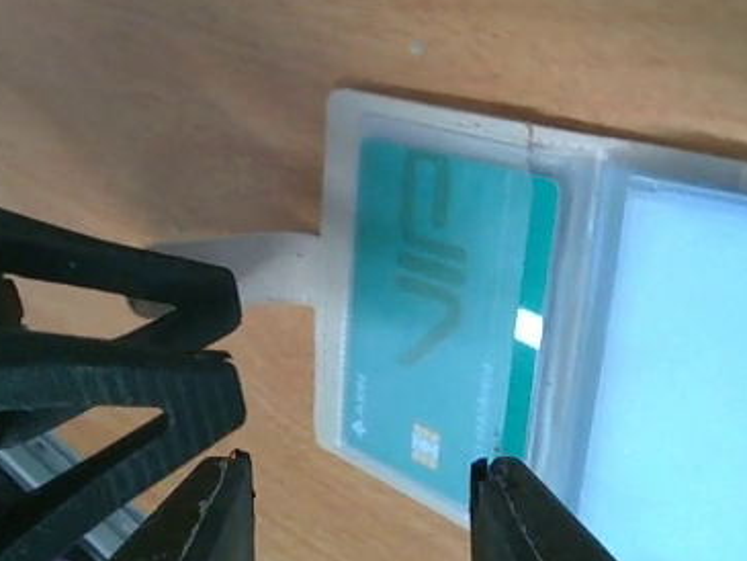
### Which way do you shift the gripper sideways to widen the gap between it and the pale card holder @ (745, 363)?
Left

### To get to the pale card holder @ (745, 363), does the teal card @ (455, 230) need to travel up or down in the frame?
Down

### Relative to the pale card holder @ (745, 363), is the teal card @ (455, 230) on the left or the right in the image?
Left

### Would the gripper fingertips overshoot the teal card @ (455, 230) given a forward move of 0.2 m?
Yes

